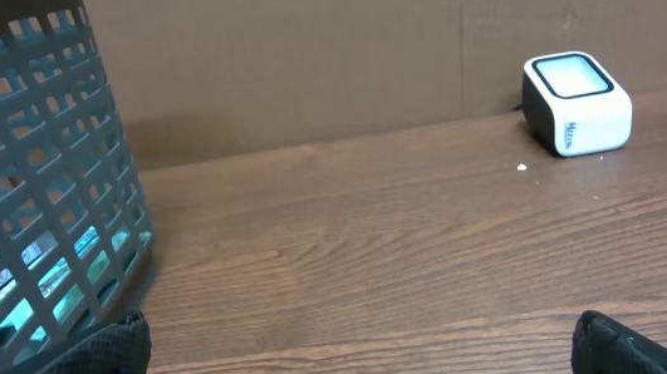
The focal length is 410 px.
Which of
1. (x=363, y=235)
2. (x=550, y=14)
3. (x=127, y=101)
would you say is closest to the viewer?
(x=363, y=235)

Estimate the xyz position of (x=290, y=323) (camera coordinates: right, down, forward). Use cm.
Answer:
(-3.4, 10.9, 32.8)

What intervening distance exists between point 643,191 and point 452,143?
0.23 meters

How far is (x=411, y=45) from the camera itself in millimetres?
569

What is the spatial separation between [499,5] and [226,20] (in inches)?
14.60

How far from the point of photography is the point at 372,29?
0.56 metres

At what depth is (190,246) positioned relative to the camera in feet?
1.47

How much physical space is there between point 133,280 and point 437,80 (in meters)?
0.47

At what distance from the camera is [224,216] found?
0.49 m

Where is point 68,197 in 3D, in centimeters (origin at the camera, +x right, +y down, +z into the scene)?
(-19.0, 0.8, 30.2)

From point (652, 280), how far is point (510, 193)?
15.5 centimetres

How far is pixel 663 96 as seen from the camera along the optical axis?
0.56 metres

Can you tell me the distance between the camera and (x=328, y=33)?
0.56 m

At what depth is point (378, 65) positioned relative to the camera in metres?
0.58

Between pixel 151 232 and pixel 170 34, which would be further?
pixel 170 34

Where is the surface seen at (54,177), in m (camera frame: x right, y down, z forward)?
(-0.192, -0.006, 0.291)

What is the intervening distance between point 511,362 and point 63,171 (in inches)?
13.29

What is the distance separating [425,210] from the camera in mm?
428

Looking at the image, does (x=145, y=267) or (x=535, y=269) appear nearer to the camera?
(x=535, y=269)

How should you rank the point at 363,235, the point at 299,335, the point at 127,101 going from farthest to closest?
the point at 127,101, the point at 363,235, the point at 299,335

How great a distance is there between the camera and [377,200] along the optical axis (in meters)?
0.46

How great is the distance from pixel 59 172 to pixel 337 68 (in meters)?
0.39

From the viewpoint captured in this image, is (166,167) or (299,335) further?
(166,167)
